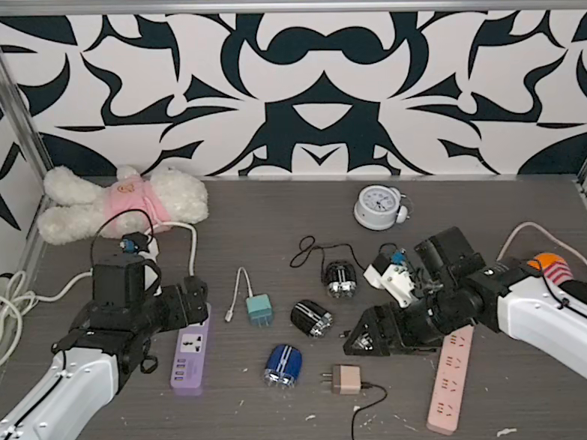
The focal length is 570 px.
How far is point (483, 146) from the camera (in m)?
1.212
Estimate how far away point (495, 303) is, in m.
0.619
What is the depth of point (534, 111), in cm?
114.3
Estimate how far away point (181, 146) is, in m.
1.198
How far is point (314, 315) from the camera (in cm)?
97.5
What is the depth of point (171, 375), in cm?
91.0
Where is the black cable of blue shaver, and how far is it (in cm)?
(366, 384), 92.1 cm
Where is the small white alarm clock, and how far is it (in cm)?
(377, 208), 112.4 cm
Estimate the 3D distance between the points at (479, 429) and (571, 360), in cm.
36.7
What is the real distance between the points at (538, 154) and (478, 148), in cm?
13.2
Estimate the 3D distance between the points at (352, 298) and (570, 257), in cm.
40.7
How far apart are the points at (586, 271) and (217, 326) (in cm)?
66.9
